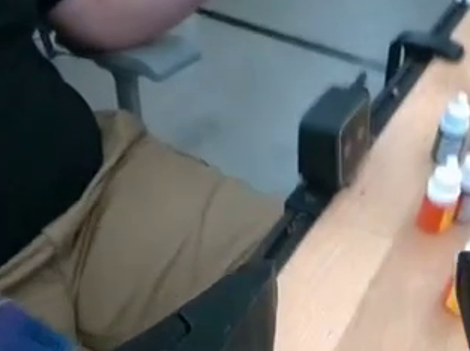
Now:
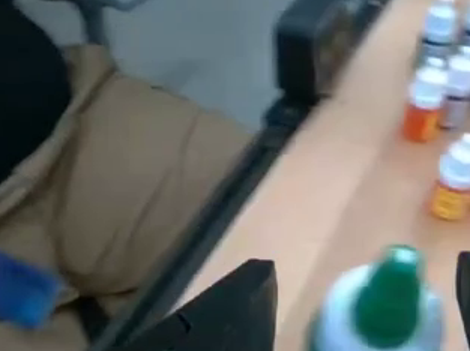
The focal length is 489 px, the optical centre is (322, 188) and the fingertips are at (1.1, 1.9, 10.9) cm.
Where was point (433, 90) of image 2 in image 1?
[448, 188]
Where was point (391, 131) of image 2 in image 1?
[407, 221]
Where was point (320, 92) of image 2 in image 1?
[341, 183]
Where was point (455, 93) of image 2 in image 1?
out of view
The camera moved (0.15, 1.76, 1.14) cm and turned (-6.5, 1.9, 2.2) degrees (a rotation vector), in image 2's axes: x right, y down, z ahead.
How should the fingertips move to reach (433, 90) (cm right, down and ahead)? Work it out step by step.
Match in image 1: (448, 188)
Lens distortion: small
Corrected for the turn = (448, 188) rotated by (6.5, -1.9, -2.2) degrees = (430, 128)
Parallax in y = 128 - 90 = 38 px
Pixels from centre = 128 - 188 = -60 px
Depth = (focal length * move down - pixels from centre * move ahead) / parallax = (489 * 1.76 - (-60) * 1.14) / 38 = (860.64 - (-68.4)) / 38 = 929.04 / 38 = 24.4 cm
Right of the camera = (x - centre x) * depth / focal length = (433 - 322) * 24.4 / 489 = 5.5 cm
Down from the camera = (y - centre y) * depth / focal length = (90 - 188) * 24.4 / 489 = -4.9 cm
From the fingertips = (right, down, depth) - fingertips = (5.5, -4.9, 24.4) - (1.1, 1.9, 10.9) = (4.4, -6.8, 13.5) cm
If I closed now, would that point be between the fingertips? no
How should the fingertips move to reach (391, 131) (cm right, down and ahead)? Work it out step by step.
Match in image 1: (407, 221)
Lens distortion: small
Corrected for the turn = (407, 221) rotated by (6.5, -1.9, -2.2) degrees = (390, 162)
Parallax in y = 162 - 131 = 31 px
Pixels from centre = 162 - 188 = -26 px
Depth = (focal length * move down - pixels from centre * move ahead) / parallax = (489 * 1.76 - (-26) * 1.14) / 31 = (860.64 - (-29.64)) / 31 = 890.28 / 31 = 28.7 cm
Right of the camera = (x - centre x) * depth / focal length = (391 - 322) * 28.7 / 489 = 4.0 cm
Down from the camera = (y - centre y) * depth / focal length = (131 - 188) * 28.7 / 489 = -3.3 cm
From the fingertips = (right, down, depth) - fingertips = (4.0, -3.3, 28.7) - (1.1, 1.9, 10.9) = (2.9, -5.2, 17.8) cm
If I closed now, would that point be between the fingertips? no
